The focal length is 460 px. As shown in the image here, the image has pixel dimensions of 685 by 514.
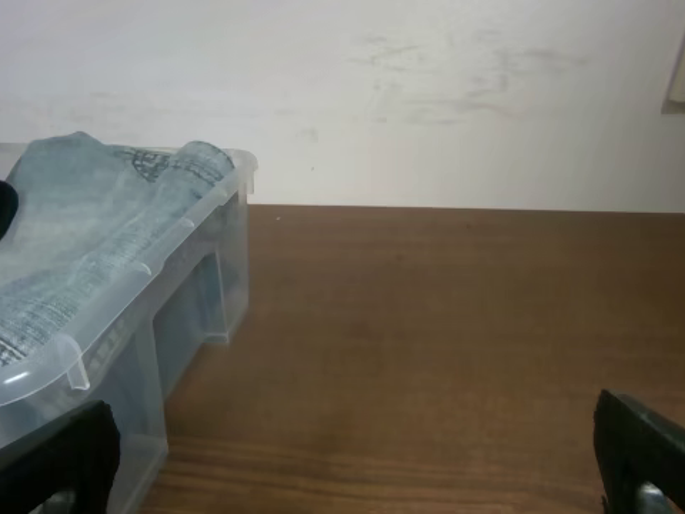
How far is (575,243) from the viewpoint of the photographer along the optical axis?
0.535m

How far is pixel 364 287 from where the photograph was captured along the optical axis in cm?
45.8

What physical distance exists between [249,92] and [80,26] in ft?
0.691

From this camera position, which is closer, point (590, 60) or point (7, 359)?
point (7, 359)

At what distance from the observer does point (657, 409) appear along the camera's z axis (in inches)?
12.66

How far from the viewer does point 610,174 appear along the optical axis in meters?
0.587

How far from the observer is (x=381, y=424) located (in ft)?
1.025

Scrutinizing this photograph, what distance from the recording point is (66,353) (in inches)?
6.89

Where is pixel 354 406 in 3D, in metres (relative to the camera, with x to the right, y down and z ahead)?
(0.008, 0.105, 0.328)

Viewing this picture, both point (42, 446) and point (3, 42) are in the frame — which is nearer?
point (42, 446)

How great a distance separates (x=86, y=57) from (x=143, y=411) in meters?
0.491

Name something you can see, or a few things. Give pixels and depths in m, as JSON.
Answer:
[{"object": "table", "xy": [498, 329], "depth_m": 0.400}]

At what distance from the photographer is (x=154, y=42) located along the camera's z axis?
545 millimetres

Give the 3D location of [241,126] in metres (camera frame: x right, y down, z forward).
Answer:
(-0.129, -0.167, 0.590)

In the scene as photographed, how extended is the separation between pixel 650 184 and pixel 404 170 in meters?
0.312

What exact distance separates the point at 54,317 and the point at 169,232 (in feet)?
0.250

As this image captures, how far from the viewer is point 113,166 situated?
0.345 m

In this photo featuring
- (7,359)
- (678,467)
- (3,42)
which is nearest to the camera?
(678,467)
